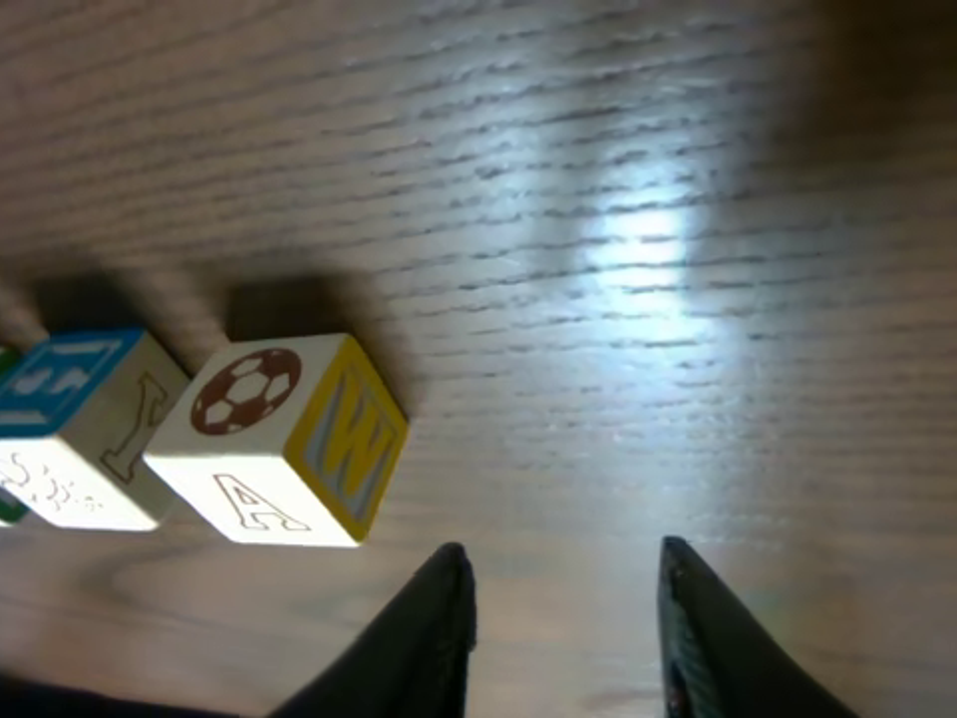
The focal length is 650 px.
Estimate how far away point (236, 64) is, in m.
0.089
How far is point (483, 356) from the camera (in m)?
0.121
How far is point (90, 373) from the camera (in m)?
0.126
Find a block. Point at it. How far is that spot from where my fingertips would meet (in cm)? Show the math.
Where the fingertips would meet: at (550, 594), depth ≈ 9.5 cm
Block: at (276, 445), depth ≈ 10.4 cm
Forward = object depth - fingertip depth = 10.4 - 9.5 = 0.9 cm
Right of the fingertips ≈ -4.4 cm
Down from the fingertips ≈ -2.0 cm
Total distance = √(forward² + right² + down²) = √(0.9² + (-4.4)² + (-2.0)²) = 4.9 cm
